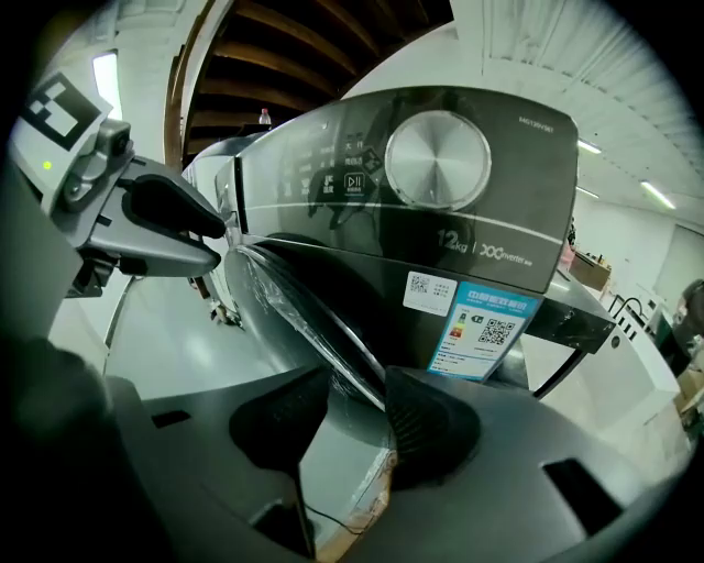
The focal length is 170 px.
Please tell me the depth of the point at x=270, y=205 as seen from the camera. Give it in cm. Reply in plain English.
Somewhere near 19.1 cm.
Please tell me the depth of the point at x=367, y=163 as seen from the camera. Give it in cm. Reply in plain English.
Somewhere near 11.3 cm.
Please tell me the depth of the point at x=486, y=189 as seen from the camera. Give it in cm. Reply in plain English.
Somewhere near 8.2 cm.
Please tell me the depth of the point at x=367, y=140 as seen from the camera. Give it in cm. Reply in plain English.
Somewhere near 10.6 cm.
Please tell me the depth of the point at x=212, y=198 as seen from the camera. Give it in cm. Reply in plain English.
Somewhere near 30.8 cm.
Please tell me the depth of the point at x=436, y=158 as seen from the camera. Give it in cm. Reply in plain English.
Somewhere near 8.0 cm.
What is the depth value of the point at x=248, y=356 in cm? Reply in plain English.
Close to 92.7 cm.
